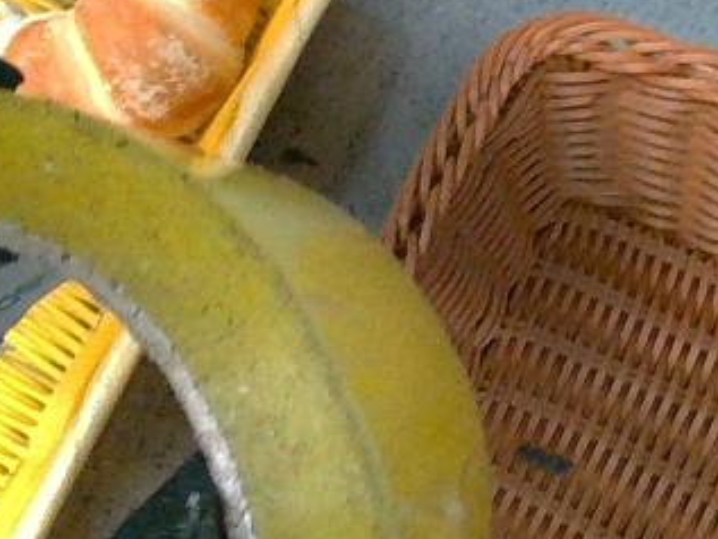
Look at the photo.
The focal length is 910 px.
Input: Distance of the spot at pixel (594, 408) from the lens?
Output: 27.2 centimetres
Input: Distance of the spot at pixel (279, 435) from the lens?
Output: 8.8 centimetres
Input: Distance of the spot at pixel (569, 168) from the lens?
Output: 28.0 centimetres
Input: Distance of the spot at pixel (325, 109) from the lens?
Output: 32.3 centimetres
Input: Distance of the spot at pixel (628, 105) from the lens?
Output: 25.9 centimetres
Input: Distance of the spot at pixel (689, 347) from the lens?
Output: 27.6 centimetres
